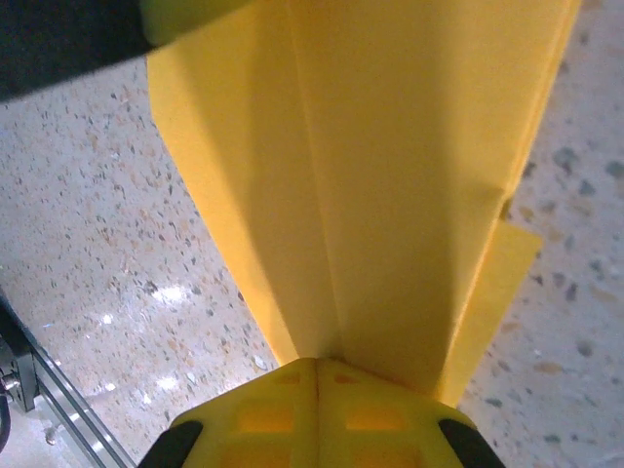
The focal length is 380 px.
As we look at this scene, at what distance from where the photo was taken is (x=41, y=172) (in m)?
0.169

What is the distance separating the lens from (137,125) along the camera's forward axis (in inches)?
4.47

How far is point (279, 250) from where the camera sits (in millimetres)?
89

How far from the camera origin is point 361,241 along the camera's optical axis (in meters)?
0.074

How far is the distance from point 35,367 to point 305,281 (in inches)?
11.12

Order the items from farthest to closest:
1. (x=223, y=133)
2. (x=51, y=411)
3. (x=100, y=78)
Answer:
(x=51, y=411), (x=100, y=78), (x=223, y=133)

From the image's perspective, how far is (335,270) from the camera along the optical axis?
0.261 feet

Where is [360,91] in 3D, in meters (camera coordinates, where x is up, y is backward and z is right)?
(0.025, -0.065, 0.008)

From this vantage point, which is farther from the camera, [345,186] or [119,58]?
[345,186]

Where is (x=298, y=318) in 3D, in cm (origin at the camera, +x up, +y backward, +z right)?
(-1.9, -9.1, -0.3)

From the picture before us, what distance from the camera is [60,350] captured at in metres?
0.222

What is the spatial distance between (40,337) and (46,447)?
13.0 centimetres

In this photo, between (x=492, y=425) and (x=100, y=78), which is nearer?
(x=492, y=425)

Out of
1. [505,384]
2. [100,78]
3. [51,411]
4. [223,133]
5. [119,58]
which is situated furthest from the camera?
[51,411]

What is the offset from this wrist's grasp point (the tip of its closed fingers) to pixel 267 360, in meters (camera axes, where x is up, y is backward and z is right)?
(0.001, -0.013, -0.014)

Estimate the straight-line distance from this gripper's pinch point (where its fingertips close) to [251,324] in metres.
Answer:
0.025

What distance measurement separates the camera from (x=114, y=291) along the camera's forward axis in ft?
0.509

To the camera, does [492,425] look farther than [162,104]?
No

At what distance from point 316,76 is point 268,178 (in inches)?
0.97

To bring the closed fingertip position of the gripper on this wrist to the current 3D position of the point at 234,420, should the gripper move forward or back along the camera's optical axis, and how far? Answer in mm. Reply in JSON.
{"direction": "back", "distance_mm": 28}

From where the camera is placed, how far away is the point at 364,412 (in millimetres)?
68

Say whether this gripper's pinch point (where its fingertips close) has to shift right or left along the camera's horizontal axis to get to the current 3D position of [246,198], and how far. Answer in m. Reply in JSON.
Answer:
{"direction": "left", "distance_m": 0.018}

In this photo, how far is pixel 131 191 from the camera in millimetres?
126

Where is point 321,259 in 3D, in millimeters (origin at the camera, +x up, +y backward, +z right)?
(-5, -82, 2)

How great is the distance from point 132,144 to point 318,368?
0.089m

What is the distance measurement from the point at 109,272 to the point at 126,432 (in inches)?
3.73
